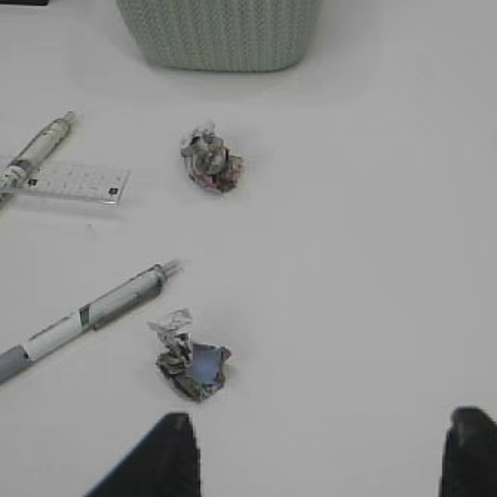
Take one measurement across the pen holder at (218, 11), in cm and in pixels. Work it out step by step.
True size: about 13.2 cm
Edges: (120, 11), (318, 11)
Size in pixels = 318 - 120 = 198 px
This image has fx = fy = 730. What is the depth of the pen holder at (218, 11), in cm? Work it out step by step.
Depth = focal length * true size / size in pixels = 730 * 13.2 / 198 = 48.7 cm
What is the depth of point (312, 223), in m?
0.447
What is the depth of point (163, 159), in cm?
47.7
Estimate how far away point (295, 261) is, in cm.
42.9
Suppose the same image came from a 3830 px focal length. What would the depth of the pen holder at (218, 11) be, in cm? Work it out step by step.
Depth = focal length * true size / size in pixels = 3830 * 13.2 / 198 = 255.3 cm
